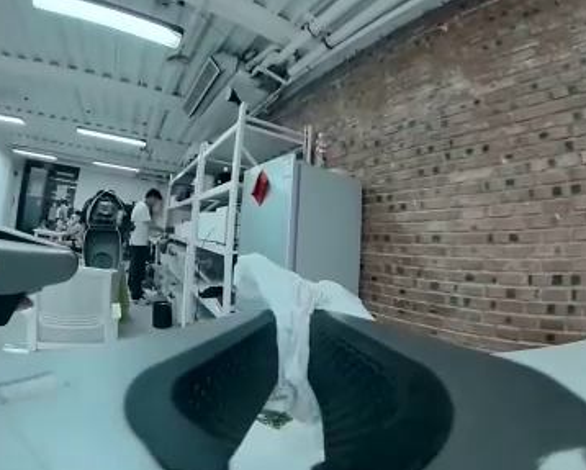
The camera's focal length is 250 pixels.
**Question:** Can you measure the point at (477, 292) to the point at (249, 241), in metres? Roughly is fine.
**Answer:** Approximately 1.1 m.

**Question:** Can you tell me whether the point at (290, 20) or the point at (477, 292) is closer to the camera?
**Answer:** The point at (477, 292).

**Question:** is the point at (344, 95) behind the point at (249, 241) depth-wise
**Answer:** Yep.

